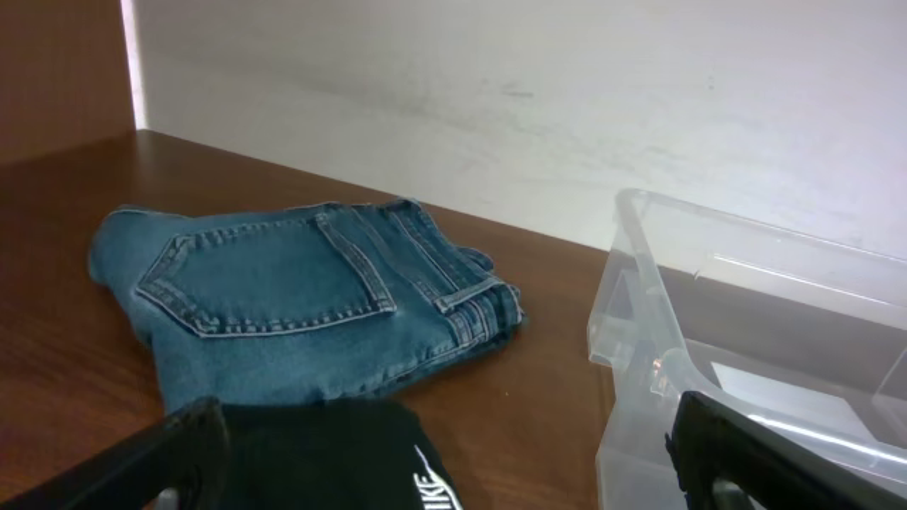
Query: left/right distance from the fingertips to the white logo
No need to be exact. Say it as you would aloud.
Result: left one centimetre
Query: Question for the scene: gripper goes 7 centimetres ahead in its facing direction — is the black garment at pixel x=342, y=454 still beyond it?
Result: yes
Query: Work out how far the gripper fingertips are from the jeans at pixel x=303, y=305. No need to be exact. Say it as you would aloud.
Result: twenty-four centimetres
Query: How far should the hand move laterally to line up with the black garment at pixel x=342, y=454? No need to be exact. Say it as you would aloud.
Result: left six centimetres
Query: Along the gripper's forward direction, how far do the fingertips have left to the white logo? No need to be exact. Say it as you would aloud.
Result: nine centimetres
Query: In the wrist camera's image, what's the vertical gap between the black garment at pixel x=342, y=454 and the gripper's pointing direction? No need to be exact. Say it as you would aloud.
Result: down thirteen centimetres
